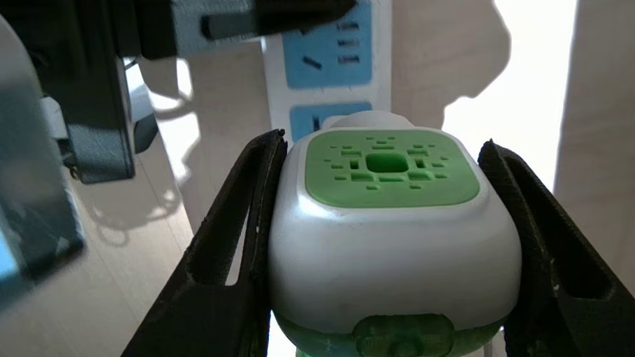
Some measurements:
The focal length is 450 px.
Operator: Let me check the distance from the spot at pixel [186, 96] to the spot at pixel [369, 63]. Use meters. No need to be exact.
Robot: Around 0.08 meters
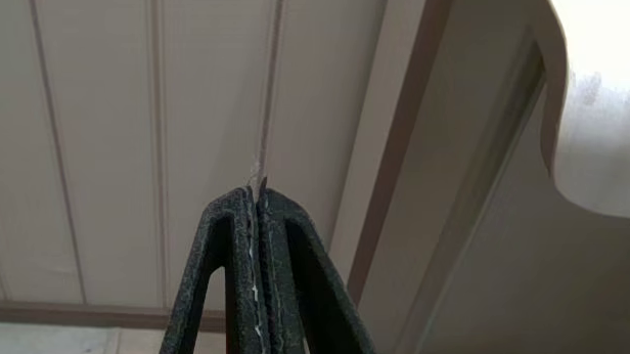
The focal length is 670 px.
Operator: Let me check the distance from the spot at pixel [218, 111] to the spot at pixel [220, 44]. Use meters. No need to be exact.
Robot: Around 0.08 meters
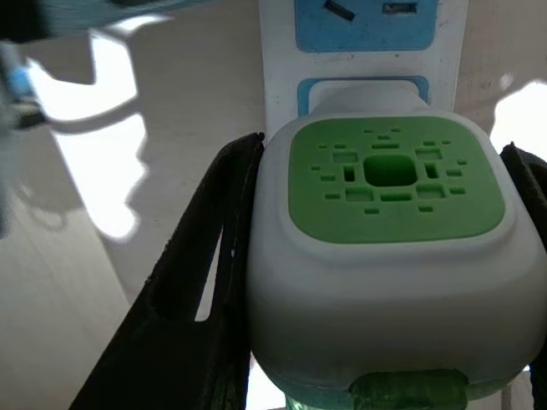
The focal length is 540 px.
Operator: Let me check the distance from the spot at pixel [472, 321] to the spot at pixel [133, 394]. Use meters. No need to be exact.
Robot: Around 0.04 meters
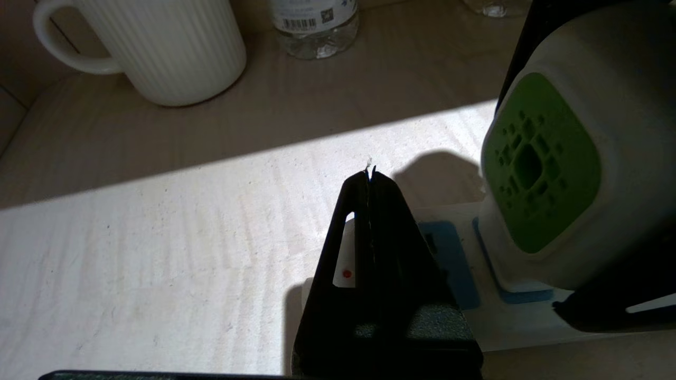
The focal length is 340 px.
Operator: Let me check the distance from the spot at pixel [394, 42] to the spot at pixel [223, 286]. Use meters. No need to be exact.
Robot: Around 0.24 meters
